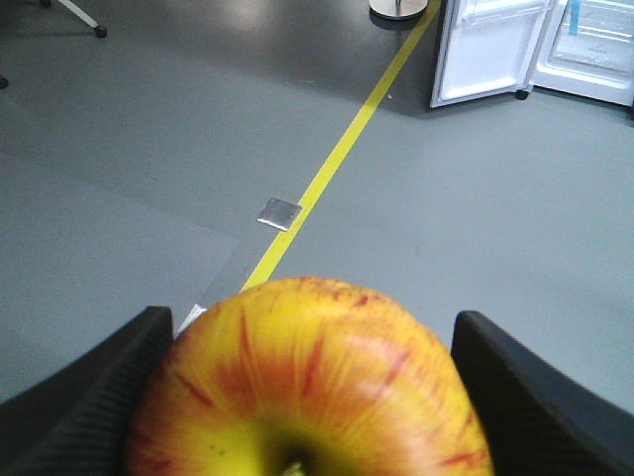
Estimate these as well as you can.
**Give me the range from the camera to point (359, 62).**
81.4 in.

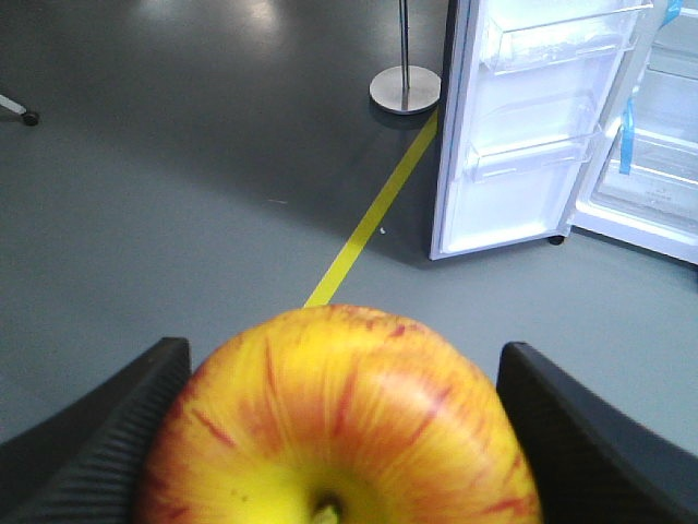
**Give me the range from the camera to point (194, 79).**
85.8 in.

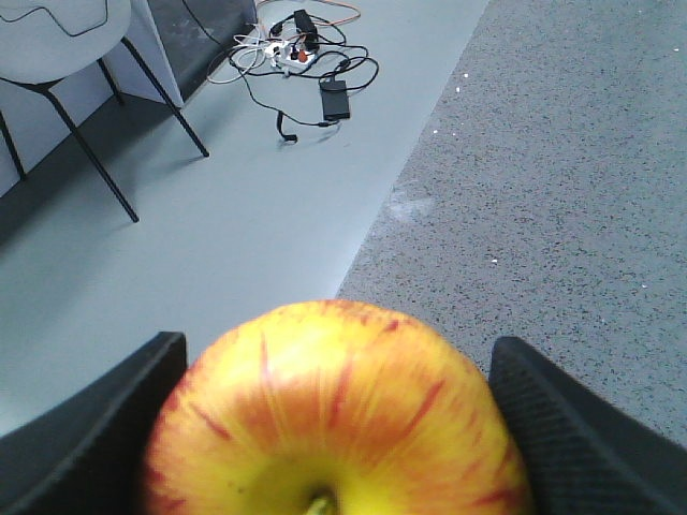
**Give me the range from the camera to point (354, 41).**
90.4 in.

